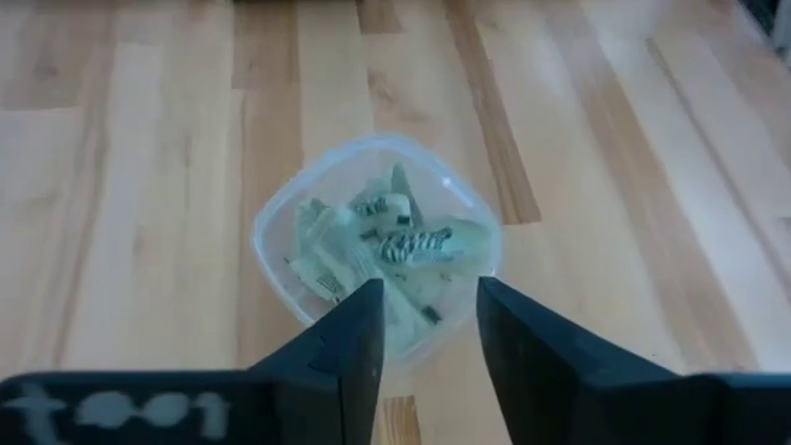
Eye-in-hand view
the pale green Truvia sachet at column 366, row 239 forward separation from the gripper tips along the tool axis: 2.0 in
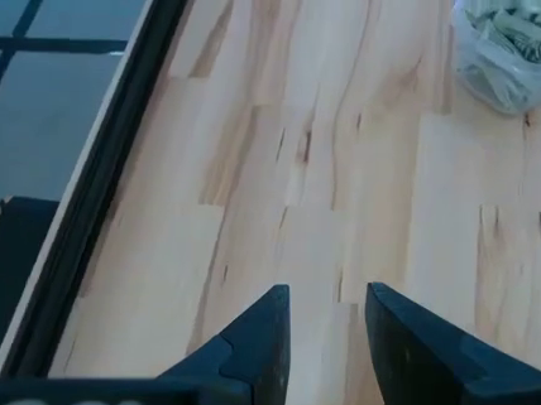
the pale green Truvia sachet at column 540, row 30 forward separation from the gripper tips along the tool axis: 6.9 in
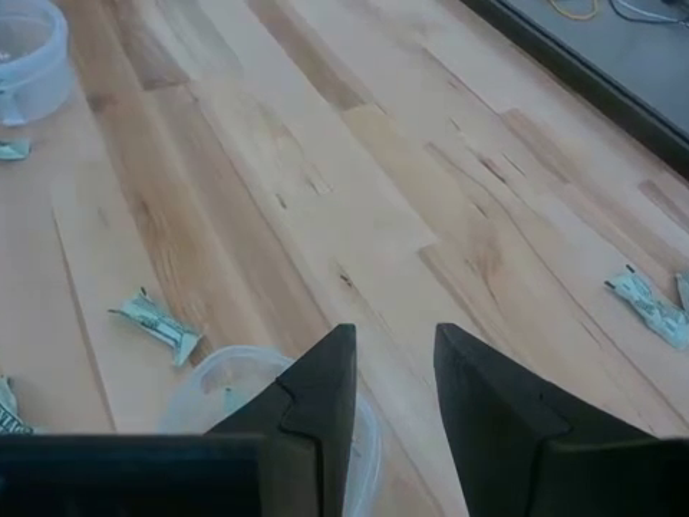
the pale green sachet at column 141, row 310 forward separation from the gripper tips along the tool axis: 5.4 in
